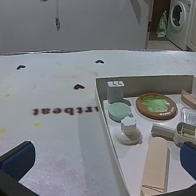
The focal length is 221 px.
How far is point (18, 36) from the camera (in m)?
1.277
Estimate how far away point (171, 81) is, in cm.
55.4
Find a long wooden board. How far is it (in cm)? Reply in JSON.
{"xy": [155, 165], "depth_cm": 34.2}
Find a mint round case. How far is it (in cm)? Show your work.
Location: (118, 111)
Opposite edges: (108, 115), (131, 108)
Size in the image = √((131 − 108)² + (115 − 108)²) = 24 px
True size ≈ 5.3 cm
Distance = focal length × true size / size in the image = 221 × 5.3 / 24 = 48.8 cm
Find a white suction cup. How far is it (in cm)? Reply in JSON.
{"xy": [127, 131], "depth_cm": 40.1}
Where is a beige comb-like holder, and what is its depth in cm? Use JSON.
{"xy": [189, 133], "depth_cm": 41.5}
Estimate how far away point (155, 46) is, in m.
3.023
